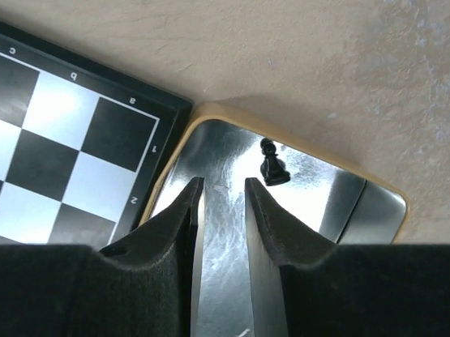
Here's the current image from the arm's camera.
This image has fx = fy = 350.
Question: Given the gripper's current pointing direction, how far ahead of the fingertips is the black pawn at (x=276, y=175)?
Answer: Approximately 3.5 centimeters.

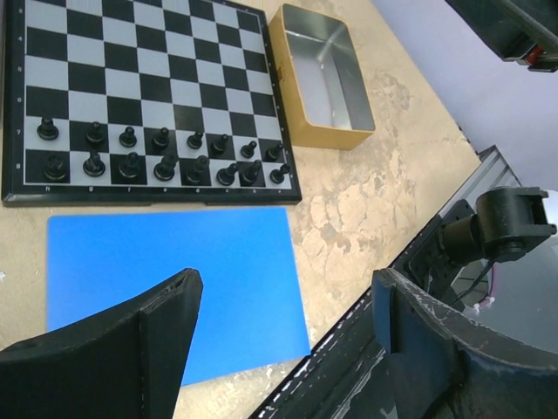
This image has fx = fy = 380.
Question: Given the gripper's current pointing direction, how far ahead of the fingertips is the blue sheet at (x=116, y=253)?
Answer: Approximately 11.6 centimeters.

